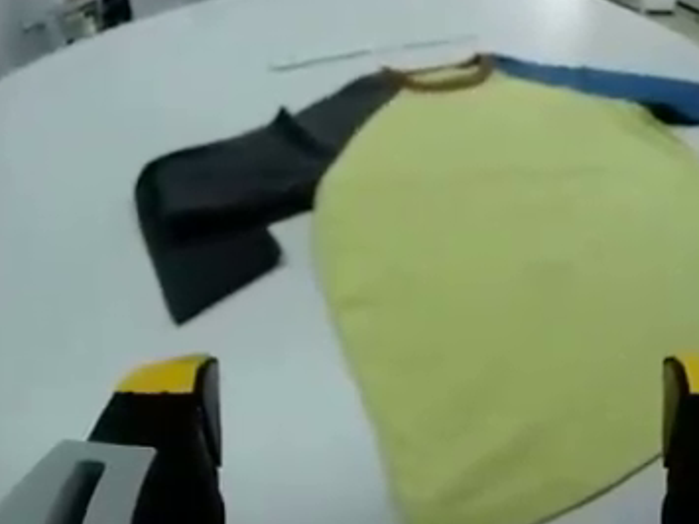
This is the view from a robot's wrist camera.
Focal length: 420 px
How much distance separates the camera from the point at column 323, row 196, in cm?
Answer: 30.7 cm
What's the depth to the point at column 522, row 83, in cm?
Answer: 39.1 cm
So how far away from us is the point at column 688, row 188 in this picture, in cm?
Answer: 25.9 cm
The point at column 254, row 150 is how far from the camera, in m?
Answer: 0.352 m
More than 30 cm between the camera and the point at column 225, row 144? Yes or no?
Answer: Yes
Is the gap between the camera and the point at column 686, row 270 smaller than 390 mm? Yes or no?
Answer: Yes
